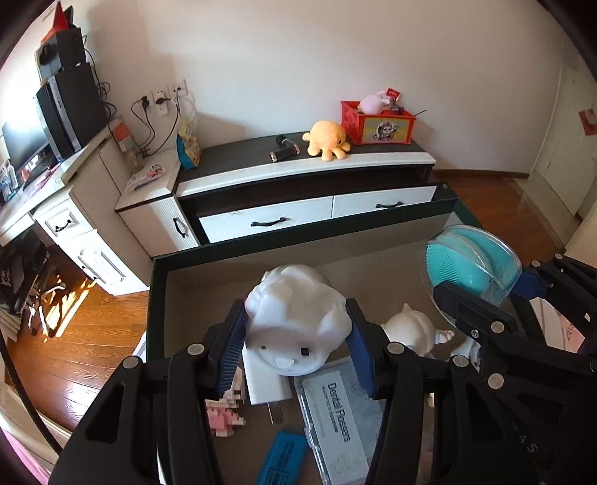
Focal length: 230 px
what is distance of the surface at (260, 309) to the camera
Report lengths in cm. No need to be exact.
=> about 9 cm
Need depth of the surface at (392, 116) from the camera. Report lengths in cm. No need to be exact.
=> about 87 cm
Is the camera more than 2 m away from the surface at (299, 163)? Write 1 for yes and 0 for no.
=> 0
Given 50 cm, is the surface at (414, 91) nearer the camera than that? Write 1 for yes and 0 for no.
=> 0
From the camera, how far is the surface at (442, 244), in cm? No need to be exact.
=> about 11 cm
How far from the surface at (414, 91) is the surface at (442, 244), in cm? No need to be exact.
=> about 136 cm
